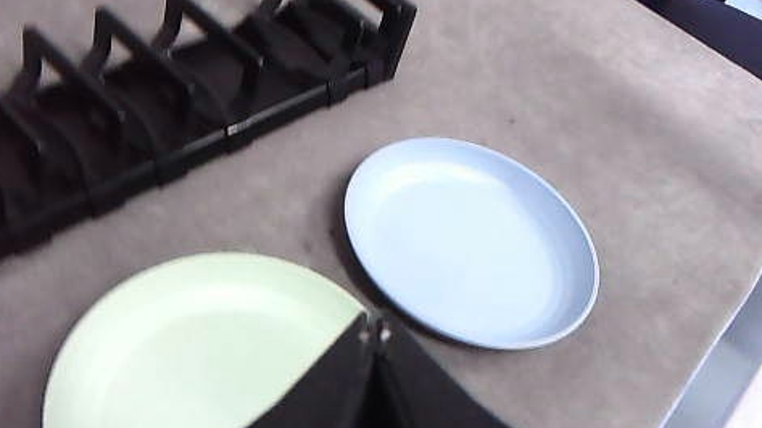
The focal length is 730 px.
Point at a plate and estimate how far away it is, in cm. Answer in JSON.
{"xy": [467, 240], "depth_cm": 56.7}
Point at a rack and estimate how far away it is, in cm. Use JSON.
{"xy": [45, 155], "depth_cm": 42.8}
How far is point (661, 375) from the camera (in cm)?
52.6
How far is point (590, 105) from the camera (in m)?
0.754
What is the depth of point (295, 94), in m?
0.614
